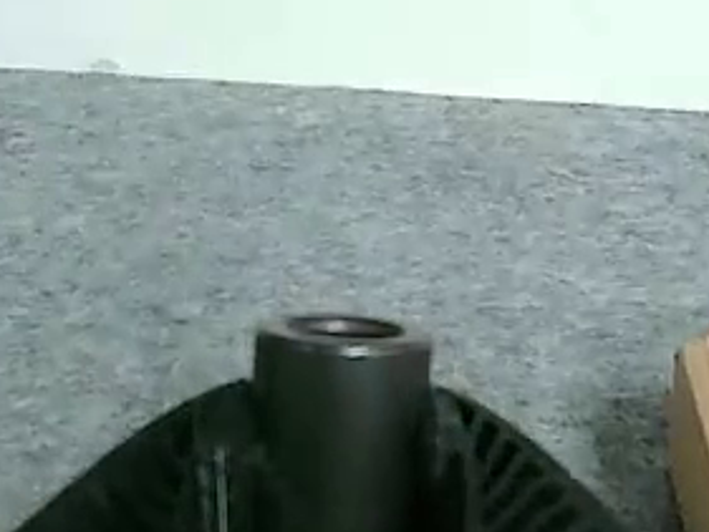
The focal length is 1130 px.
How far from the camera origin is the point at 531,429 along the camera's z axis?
29.7 centimetres

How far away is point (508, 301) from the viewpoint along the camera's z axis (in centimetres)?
34.2

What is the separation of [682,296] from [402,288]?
85 millimetres

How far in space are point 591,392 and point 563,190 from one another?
10.4cm

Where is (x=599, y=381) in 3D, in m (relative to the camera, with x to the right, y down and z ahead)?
(0.067, 0.032, 0.312)

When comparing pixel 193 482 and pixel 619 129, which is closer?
pixel 193 482

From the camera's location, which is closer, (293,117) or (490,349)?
(490,349)

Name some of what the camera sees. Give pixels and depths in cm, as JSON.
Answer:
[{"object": "black sleeve", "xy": [334, 490], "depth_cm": 11.5}]

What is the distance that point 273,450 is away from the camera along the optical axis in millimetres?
117

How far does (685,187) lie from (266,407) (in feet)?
1.00

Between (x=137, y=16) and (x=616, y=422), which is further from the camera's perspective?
(x=137, y=16)

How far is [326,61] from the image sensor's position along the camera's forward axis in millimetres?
454

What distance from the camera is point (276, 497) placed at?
11.7 cm

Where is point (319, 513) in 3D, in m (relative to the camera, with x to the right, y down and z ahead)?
(-0.003, 0.025, 0.116)

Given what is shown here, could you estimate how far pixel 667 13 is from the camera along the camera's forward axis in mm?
419

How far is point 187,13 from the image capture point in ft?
1.49

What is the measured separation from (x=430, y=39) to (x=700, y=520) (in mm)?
245

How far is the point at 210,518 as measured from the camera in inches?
4.47
